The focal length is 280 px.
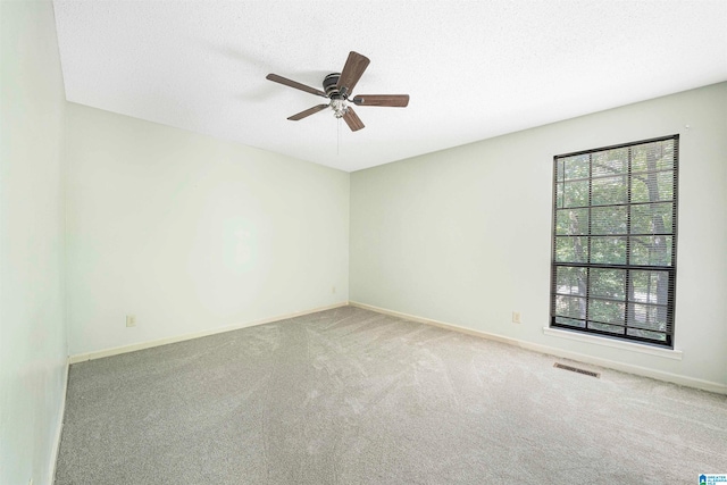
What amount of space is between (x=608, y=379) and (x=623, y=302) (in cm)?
78

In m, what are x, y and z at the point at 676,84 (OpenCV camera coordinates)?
(2.60, -1.31, 2.33)

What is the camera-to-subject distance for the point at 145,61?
6.86 feet

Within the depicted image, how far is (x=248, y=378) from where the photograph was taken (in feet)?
8.13

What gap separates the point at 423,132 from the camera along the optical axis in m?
3.35

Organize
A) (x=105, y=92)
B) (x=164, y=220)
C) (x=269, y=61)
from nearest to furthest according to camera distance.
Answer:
(x=269, y=61)
(x=105, y=92)
(x=164, y=220)

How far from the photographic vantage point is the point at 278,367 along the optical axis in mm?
2703

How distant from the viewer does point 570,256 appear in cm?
307

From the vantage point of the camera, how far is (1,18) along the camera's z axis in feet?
2.32

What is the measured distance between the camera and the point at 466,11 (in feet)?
5.32

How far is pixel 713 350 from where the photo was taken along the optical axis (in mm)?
2312

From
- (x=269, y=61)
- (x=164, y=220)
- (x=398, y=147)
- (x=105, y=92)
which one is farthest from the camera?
(x=398, y=147)

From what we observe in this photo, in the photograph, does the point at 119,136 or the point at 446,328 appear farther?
the point at 446,328

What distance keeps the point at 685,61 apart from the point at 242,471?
395 cm

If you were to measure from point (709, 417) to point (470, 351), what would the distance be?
5.59 ft

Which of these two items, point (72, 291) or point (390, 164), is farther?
point (390, 164)

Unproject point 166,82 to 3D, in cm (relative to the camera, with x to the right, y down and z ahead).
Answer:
(-166, -135, 236)

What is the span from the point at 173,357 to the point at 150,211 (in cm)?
160

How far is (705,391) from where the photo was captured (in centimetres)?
233

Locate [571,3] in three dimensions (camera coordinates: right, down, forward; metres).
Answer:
(1.17, -1.34, 1.58)

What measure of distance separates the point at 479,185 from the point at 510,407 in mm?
2535

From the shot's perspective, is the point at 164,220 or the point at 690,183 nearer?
the point at 690,183

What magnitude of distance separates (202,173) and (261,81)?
68.1 inches
